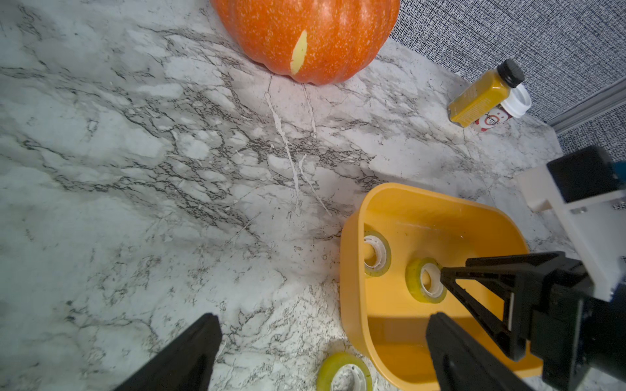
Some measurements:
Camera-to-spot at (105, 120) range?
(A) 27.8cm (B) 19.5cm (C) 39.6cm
(B) 19.5cm
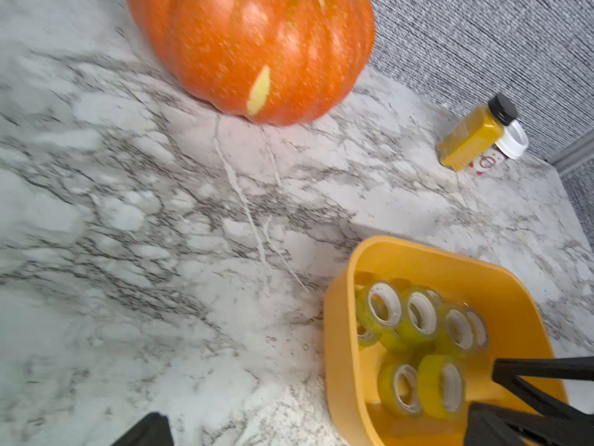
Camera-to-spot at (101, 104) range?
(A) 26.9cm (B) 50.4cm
(A) 26.9cm
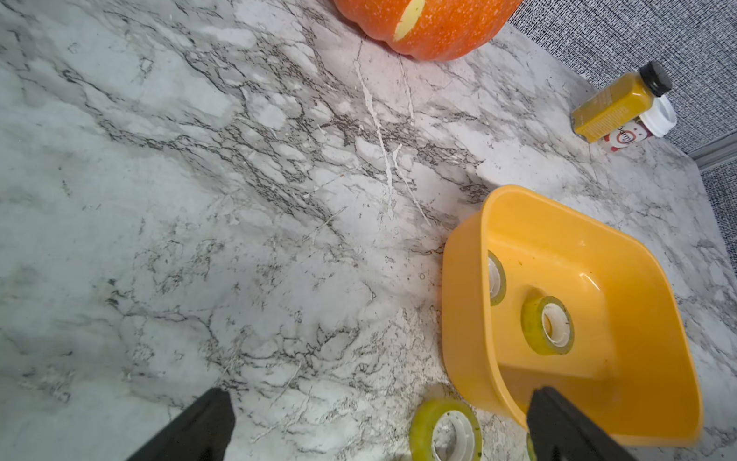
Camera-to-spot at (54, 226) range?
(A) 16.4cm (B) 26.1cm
(A) 16.4cm
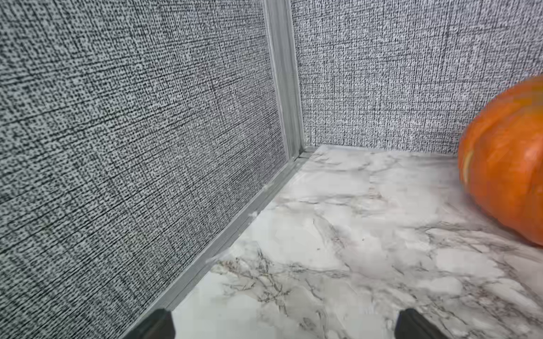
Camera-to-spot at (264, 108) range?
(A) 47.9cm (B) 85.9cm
(A) 47.9cm
